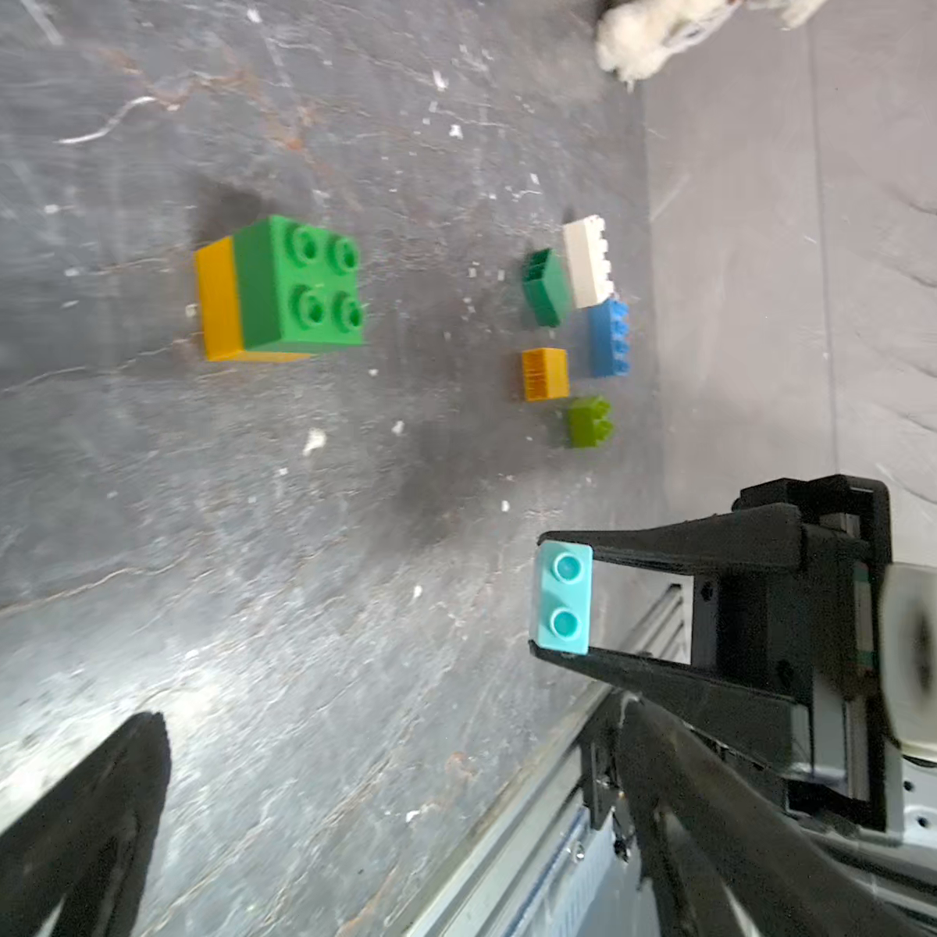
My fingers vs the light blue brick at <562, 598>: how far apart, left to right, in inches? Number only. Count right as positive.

+2.1

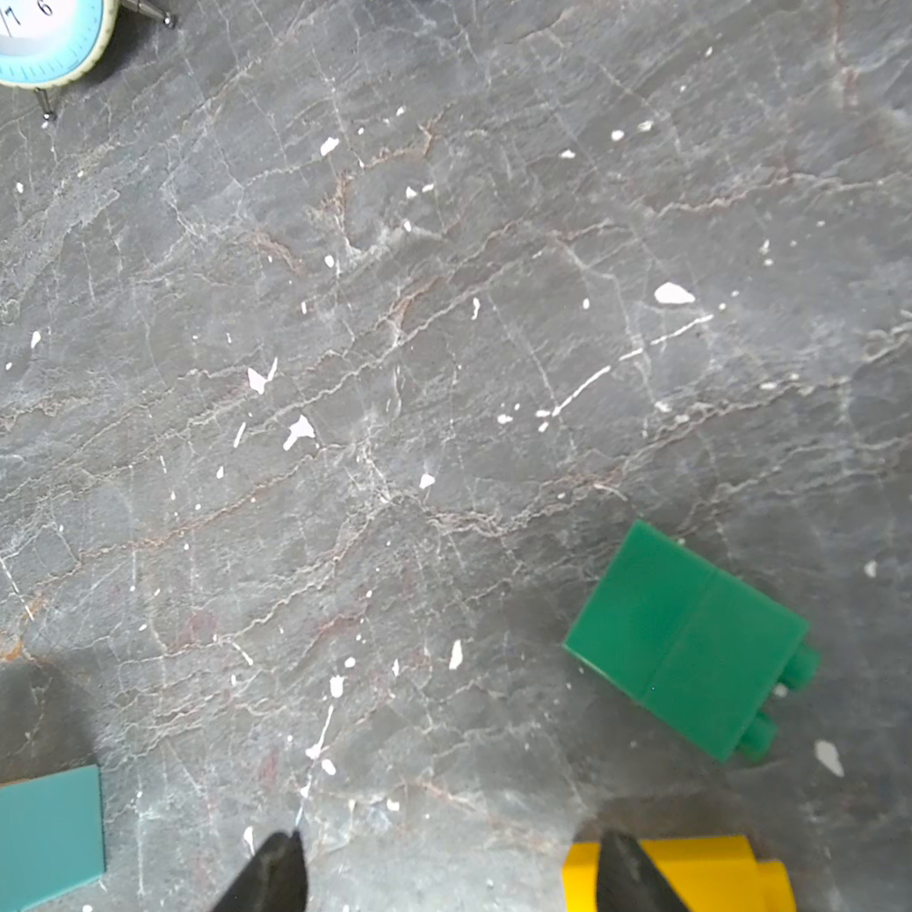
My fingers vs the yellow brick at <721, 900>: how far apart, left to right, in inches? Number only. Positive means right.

+2.0

